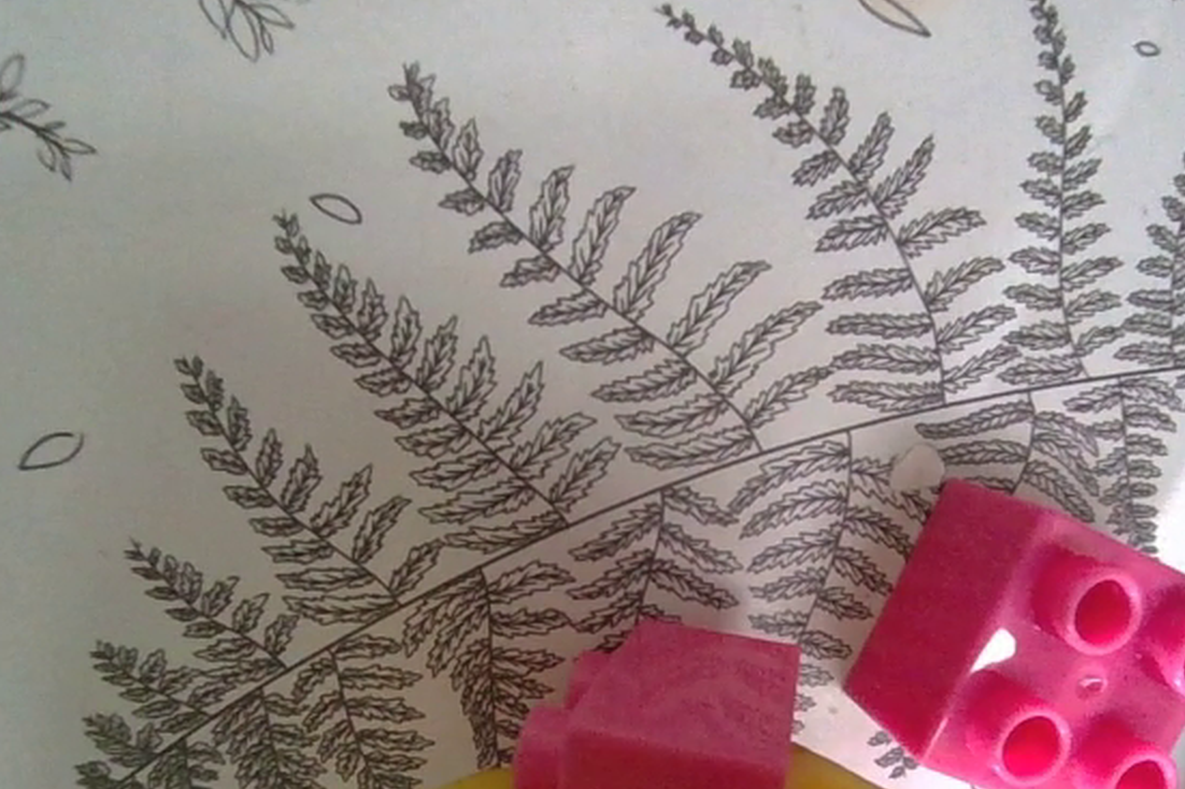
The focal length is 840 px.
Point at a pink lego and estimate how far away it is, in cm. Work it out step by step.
Position in the image: (1039, 663)
Opposite edges: (989, 787), (1111, 540)
Size in pixels = √((1111 − 989)² + (787 − 540)²) = 275 px
True size ≈ 3.0 cm
Distance from the camera = focal length × true size ÷ size in pixels = 840 × 3.0 ÷ 275 = 9.2 cm
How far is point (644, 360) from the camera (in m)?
0.096
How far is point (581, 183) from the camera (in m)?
0.091
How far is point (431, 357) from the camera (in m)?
0.092
